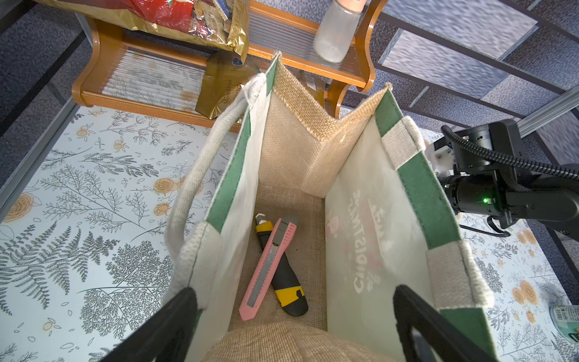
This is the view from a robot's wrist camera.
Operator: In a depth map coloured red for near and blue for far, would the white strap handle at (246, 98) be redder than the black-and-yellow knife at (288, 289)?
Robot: Yes.
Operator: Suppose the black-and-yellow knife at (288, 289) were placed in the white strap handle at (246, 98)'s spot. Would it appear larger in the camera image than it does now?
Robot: Yes.
